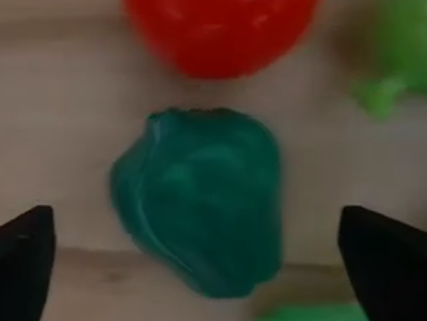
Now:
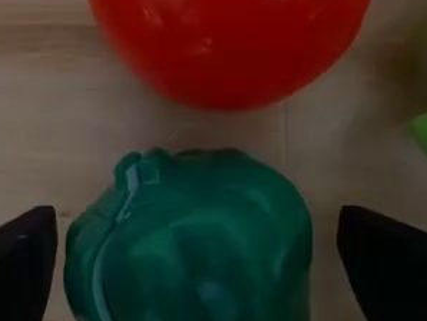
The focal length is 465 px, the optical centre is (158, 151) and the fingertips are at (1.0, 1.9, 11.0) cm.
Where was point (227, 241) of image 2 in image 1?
[226, 168]
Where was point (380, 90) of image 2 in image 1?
[327, 61]
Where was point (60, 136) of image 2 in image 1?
[92, 103]
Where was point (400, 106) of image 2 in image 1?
[340, 72]
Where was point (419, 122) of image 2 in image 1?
[354, 84]
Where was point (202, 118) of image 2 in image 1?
[200, 85]
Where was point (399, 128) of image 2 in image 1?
[340, 88]
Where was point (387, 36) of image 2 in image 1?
[332, 21]
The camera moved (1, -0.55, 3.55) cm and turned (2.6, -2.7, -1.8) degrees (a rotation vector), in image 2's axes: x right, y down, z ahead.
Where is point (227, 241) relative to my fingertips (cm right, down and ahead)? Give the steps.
Match in image 1: (226, 168)
Lens distortion: small
Corrected for the turn = (226, 168) rotated by (-2.6, 2.7, 1.8) degrees = (248, 192)
Disparity in y = 192 - 241 = -49 px
Pixels from centre = 192 - 151 = 41 px
Depth = (focal length * move down - pixels from centre * move ahead) / disparity = (465 * (-0.55) - 41 * 3.55) / (-49) = (-255.75 - 145.55) / (-49) = -401.3 / (-49) = 8.2 cm
Right of the camera = (x - centre x) * depth / focal length = (227 - 158) * 8.2 / 465 = 1.2 cm
Down from the camera = (y - centre y) * depth / focal length = (241 - 151) * 8.2 / 465 = 1.6 cm
From the fingertips = (right, down, depth) - fingertips = (1.2, 1.6, 8.2) - (1.0, 1.9, 11.0) = (0.2, -0.3, -2.8) cm
Is that point where the fingertips would close? maybe
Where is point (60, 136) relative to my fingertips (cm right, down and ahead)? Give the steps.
Match in image 1: (92, 103)
Lens distortion: small
Corrected for the turn = (92, 103) rotated by (-2.6, 2.7, 1.8) degrees = (116, 123)
Disparity in x = 116 - 60 = 56 px
Pixels from centre = 116 - 158 = -42 px
Depth = (focal length * move right - pixels from centre * move ahead) / disparity = (465 * 1 - (-42) * 3.55) / 56 = (465 - (-149.1)) / 56 = 614.1 / 56 = 11.0 cm
Right of the camera = (x - centre x) * depth / focal length = (60 - 158) * 11.0 / 465 = -2.3 cm
Down from the camera = (y - centre y) * depth / focal length = (136 - 151) * 11.0 / 465 = -0.4 cm
From the fingertips = (right, down, depth) - fingertips = (-2.3, -0.4, 11.0) - (1.0, 1.9, 11.0) = (-3.3, -2.3, 0.0) cm
Is that point where the fingertips would close? no
